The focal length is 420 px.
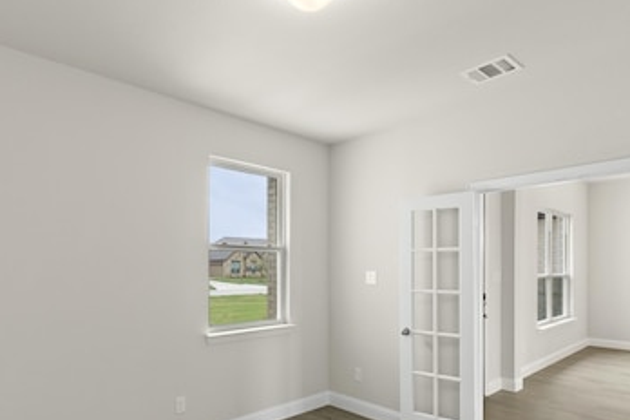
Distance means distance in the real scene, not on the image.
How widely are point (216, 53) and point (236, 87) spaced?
0.48 meters

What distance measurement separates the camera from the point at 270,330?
3682mm

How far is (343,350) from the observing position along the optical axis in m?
4.11

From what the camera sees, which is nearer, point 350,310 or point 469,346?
point 469,346

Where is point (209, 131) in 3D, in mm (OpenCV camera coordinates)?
(-874, -599, 3528)

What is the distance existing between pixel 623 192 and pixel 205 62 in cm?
761

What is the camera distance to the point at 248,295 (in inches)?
150

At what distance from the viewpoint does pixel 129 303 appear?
2.88m

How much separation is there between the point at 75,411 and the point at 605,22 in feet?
12.6

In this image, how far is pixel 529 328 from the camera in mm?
5484

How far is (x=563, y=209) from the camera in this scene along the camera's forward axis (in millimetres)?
6875

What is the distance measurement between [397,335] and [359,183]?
1.51m

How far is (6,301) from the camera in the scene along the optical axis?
7.77ft

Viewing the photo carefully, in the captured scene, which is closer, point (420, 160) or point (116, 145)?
point (116, 145)

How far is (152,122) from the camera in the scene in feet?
10.5

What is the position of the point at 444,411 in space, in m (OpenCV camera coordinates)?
(1.04, 1.65, 3.22)

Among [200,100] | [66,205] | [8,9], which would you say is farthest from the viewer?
[200,100]

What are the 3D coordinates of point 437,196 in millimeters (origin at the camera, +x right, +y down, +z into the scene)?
(971, -71, 3477)

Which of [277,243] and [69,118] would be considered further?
[277,243]

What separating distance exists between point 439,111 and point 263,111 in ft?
4.76

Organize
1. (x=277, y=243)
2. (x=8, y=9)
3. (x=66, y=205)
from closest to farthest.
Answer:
(x=8, y=9)
(x=66, y=205)
(x=277, y=243)

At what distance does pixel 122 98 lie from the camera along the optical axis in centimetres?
306

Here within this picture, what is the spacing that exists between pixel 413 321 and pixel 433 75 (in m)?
1.90
